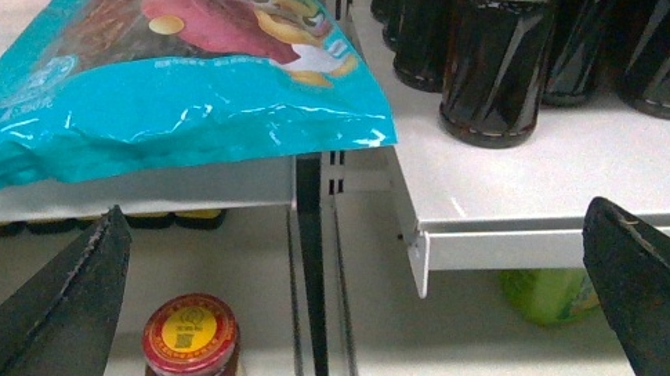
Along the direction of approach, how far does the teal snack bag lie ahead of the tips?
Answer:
roughly 16.1 cm
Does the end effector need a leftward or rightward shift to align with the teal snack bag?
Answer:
left
